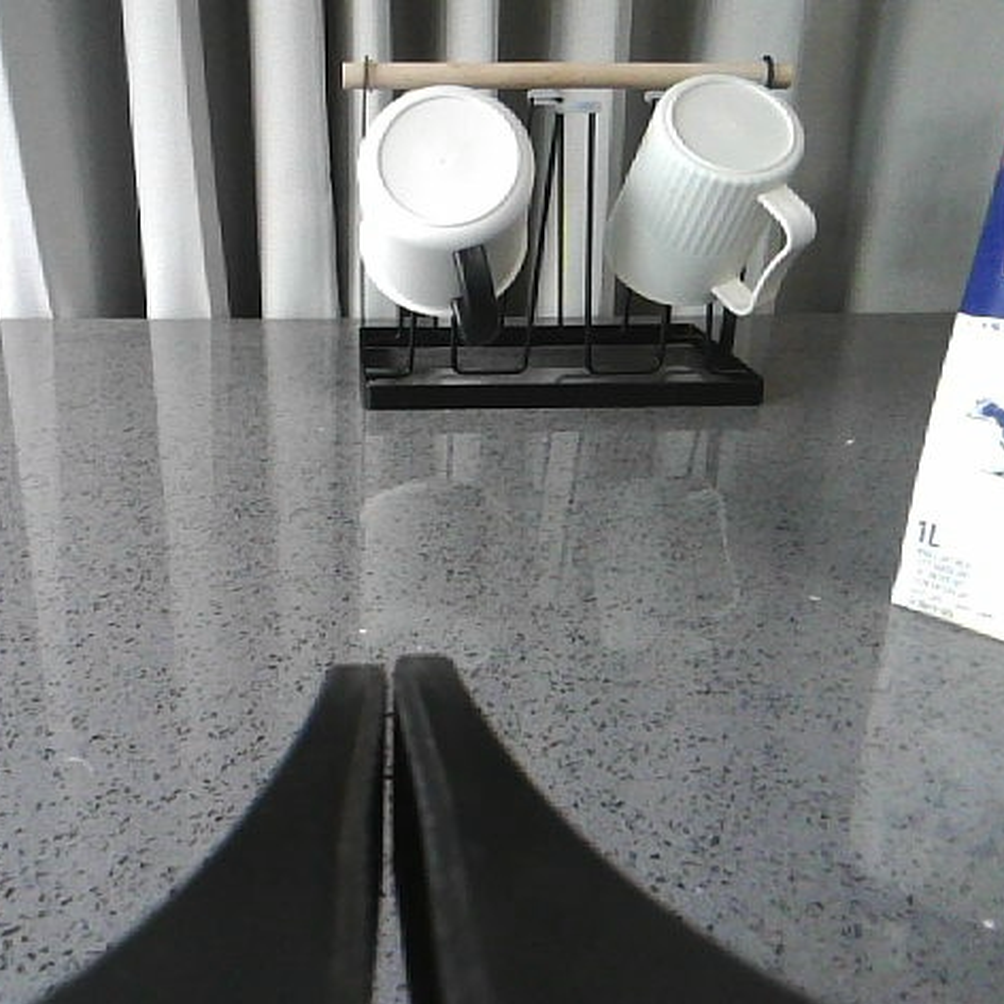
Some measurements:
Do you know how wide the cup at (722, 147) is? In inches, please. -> I'd estimate 4.0 inches.
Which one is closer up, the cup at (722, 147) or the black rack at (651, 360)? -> Going with the cup.
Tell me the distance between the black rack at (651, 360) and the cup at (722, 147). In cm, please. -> About 15.9 centimetres, straight-line.
